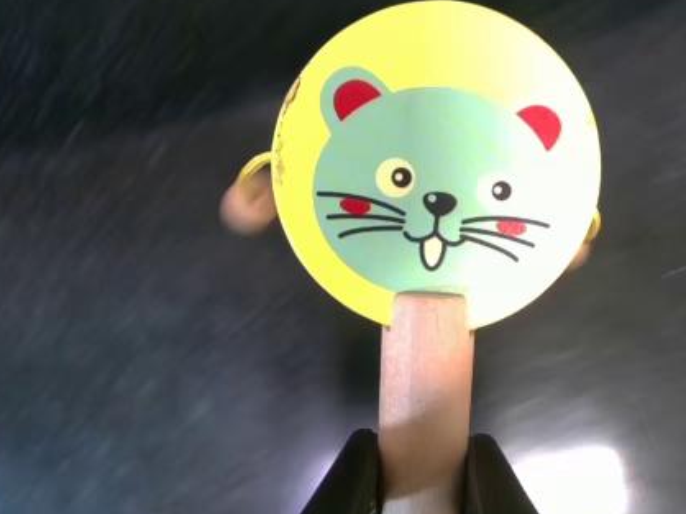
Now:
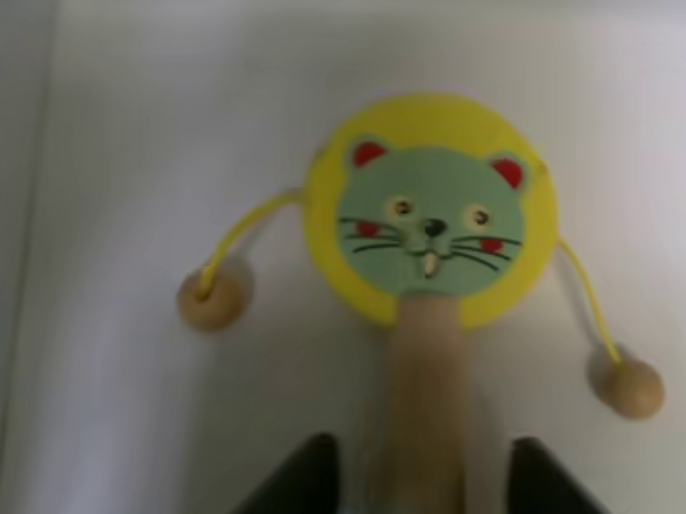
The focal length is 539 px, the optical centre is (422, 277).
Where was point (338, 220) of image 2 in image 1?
moved
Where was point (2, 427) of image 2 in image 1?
out of view
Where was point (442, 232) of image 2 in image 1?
moved
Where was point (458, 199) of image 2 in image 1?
moved
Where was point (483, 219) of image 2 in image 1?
moved
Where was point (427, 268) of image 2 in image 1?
moved
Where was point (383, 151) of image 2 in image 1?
moved
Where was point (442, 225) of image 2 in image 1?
moved
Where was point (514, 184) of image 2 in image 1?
moved
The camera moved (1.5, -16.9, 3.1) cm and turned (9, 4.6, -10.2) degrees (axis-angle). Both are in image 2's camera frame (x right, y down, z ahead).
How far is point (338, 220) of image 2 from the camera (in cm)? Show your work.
Match in image 1: it moved, so can't triangulate
Depth by eye ≈ 9.9 cm
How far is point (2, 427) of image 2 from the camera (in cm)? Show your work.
Match in image 1: out of view, so can't triangulate
Depth by eye ≈ 9.7 cm
